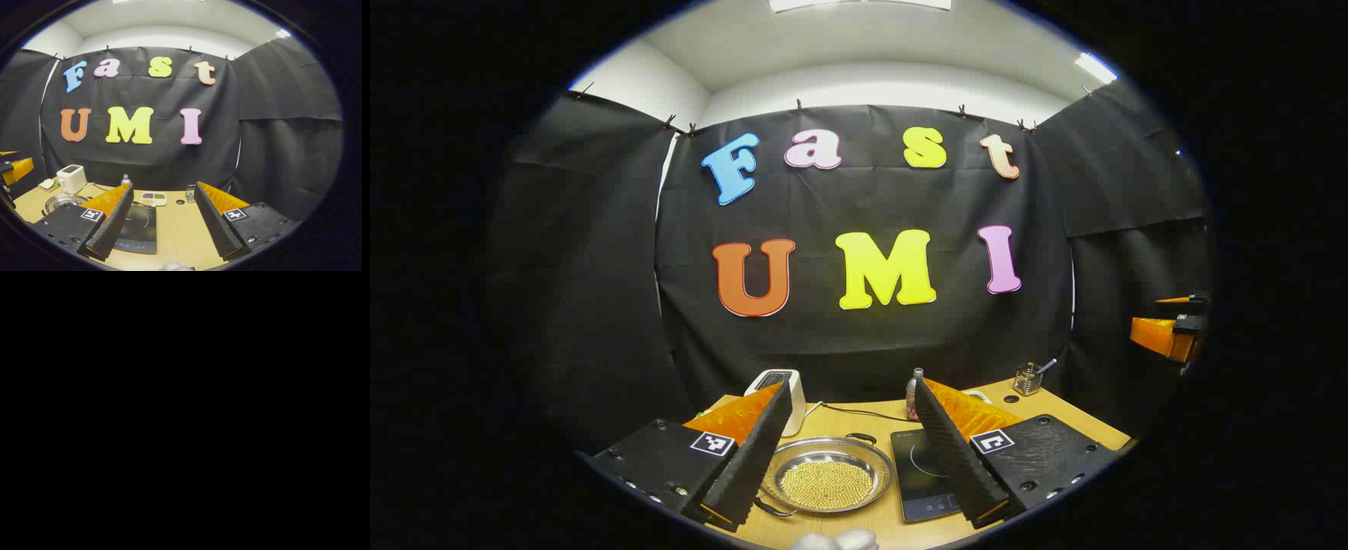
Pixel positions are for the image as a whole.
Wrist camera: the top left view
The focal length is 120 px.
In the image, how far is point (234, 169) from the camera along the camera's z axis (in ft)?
3.099

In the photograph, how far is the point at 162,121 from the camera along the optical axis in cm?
89.4

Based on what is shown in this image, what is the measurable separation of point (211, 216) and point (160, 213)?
1.936ft

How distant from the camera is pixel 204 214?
0.095 meters

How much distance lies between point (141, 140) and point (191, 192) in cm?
54.0

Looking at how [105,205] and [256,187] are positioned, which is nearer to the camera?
[105,205]

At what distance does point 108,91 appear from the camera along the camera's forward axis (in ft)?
2.604

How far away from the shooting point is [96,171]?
2.494ft

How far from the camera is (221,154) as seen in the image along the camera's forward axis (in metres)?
0.930

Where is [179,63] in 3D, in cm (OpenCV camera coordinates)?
(1.4, -74.7, 93.6)

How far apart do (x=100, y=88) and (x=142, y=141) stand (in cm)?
63.2

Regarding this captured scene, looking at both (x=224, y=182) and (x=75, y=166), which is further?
(x=224, y=182)

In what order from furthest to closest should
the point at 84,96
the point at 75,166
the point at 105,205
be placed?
1. the point at 84,96
2. the point at 75,166
3. the point at 105,205

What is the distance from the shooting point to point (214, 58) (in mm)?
999

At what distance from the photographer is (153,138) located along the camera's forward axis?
87.7 cm

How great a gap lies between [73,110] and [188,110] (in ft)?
3.160

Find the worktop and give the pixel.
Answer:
(180, 229)

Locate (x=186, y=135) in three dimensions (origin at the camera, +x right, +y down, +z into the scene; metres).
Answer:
(0.041, -0.005, 0.899)
